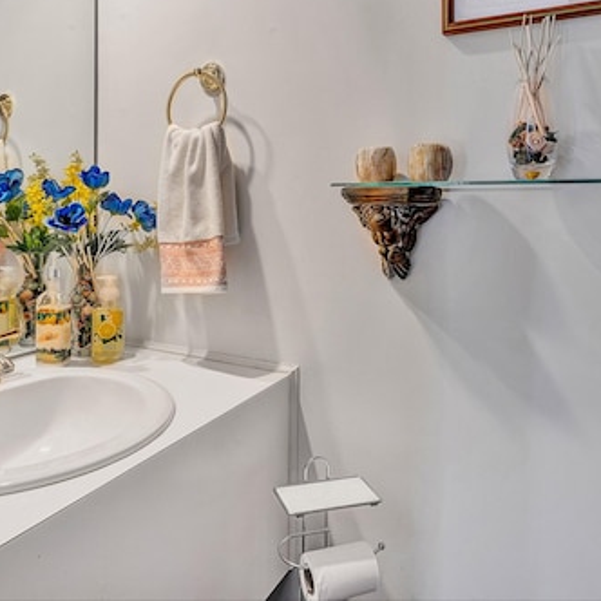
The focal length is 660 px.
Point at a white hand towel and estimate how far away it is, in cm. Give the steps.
Pixel: (196, 210)
Edge pixels: (194, 292), (200, 127)
Apparent size = sqrt((200 - 194)^2 + (292 - 127)^2) = 165 px
True size: about 34.3 cm
Distance from the camera = focal length * true size / apparent size = 660 * 34.3 / 165 = 137.2 cm
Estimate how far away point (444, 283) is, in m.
1.219
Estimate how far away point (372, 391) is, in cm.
129.3
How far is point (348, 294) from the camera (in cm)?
130.9
